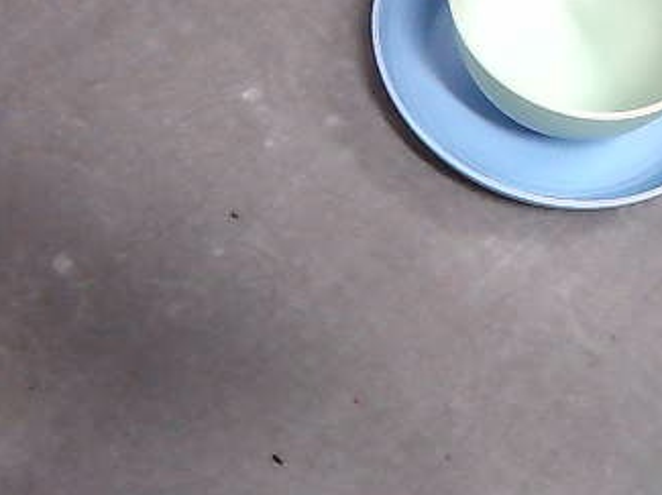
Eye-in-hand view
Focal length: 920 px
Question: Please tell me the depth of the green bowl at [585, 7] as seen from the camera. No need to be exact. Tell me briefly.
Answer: I'd say 50cm.

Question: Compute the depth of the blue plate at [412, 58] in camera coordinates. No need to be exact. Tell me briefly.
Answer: About 49cm.

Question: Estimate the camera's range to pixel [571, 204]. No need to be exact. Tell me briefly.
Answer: I'd say 44cm.

